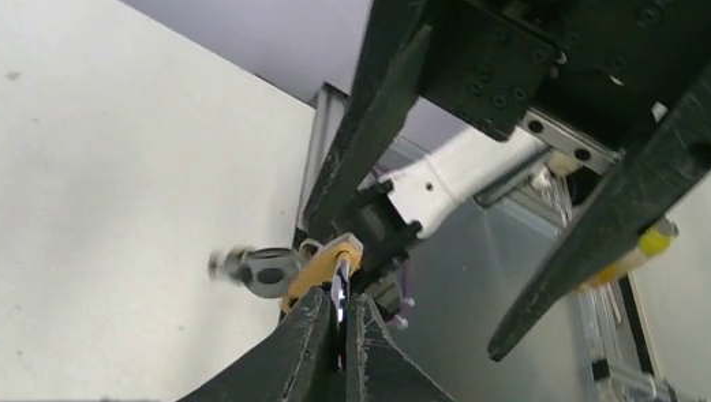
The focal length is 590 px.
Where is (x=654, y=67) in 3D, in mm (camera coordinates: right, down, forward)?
(86, -38, 170)

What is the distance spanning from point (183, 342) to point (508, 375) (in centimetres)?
43.2

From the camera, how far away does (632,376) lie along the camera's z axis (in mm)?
878

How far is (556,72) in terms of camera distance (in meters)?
0.211

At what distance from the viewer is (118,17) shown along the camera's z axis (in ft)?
2.289

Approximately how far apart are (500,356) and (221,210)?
0.494m

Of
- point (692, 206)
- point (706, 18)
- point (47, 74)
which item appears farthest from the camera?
point (692, 206)

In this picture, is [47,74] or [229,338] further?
[47,74]

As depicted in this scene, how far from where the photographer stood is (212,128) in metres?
0.687

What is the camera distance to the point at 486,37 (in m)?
0.197

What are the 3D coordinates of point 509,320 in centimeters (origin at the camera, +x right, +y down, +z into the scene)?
(4.6, 3.6, 17.2)

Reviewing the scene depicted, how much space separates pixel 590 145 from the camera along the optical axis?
0.210 metres

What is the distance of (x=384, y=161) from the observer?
831 mm

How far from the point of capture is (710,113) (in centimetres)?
14.8

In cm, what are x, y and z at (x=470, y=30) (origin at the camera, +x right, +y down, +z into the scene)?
(3.8, -5.6, 19.9)

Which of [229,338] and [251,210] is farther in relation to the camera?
[251,210]

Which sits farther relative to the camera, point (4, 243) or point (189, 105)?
point (189, 105)

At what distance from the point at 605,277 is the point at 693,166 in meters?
0.855

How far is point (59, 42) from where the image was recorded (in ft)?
2.064

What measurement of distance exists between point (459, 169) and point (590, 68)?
1.143ft

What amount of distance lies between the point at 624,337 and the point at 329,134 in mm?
2200

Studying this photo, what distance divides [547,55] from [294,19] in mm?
631

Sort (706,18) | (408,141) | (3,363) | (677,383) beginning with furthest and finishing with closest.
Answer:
(677,383) → (408,141) → (3,363) → (706,18)
